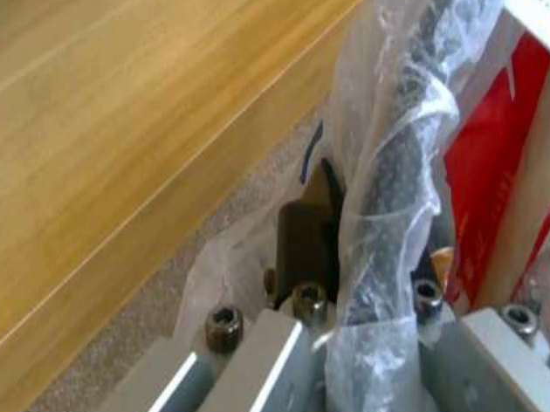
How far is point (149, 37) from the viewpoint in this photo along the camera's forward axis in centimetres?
33.3

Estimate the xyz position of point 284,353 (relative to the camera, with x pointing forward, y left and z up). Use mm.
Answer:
(85, -2, -22)

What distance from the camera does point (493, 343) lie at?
0.081 m

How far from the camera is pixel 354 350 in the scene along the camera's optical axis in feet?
0.314

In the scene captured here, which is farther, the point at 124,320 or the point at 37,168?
the point at 124,320

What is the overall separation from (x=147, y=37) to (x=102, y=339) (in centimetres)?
17.8

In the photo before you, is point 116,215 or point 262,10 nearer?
point 116,215

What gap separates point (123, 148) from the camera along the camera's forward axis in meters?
0.297

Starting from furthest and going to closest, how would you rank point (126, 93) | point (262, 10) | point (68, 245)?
point (262, 10)
point (126, 93)
point (68, 245)

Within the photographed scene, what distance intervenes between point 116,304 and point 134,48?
0.147m

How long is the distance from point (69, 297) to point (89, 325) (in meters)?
0.047

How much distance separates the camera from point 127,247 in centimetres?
30.0

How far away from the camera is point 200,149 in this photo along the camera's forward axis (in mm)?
306

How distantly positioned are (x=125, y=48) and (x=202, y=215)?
0.115 metres

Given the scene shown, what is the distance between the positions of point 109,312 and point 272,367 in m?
0.279

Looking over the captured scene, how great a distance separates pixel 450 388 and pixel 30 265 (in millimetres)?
251

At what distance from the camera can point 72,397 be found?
32.0 cm

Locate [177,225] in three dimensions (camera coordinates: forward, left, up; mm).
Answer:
(341, 76, -11)

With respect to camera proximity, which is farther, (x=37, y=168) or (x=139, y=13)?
(x=139, y=13)

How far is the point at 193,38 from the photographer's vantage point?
33.8 cm

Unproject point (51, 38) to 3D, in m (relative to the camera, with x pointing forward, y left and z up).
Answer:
(0.322, 0.165, 0.093)

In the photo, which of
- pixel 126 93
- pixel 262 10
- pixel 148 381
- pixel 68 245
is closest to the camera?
pixel 148 381

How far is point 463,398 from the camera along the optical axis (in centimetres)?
8.7
